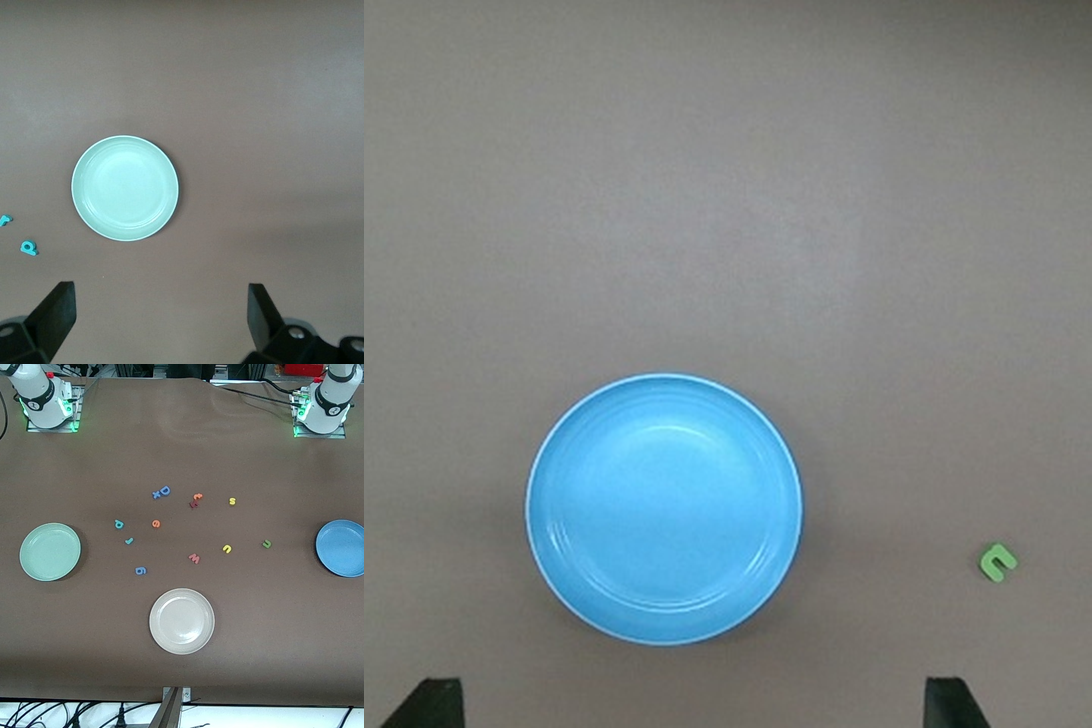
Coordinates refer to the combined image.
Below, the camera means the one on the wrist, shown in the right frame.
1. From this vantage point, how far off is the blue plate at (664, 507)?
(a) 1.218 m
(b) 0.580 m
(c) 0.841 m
(b)
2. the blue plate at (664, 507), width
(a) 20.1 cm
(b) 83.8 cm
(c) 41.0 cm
(a)
